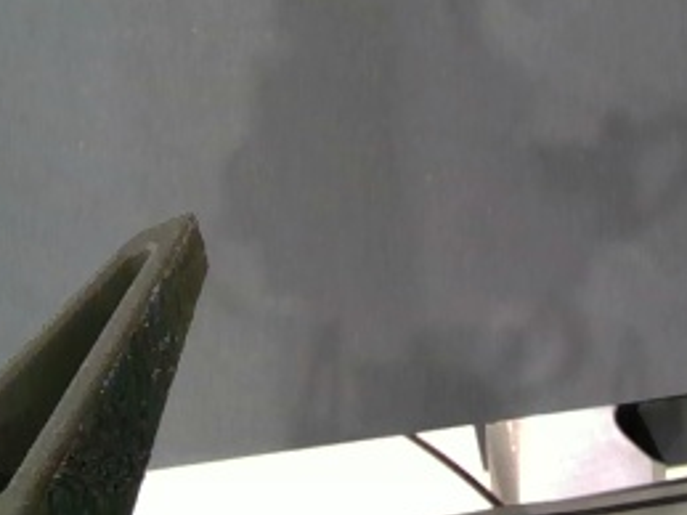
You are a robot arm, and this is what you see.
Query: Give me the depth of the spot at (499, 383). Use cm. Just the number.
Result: 30.3
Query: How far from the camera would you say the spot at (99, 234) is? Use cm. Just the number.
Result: 29.0
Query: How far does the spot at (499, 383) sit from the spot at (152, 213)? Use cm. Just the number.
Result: 13.1
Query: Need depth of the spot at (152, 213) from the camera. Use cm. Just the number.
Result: 28.7
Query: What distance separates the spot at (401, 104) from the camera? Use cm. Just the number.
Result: 27.1
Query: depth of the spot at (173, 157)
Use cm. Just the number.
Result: 28.1
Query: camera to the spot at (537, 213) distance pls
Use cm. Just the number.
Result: 28.1
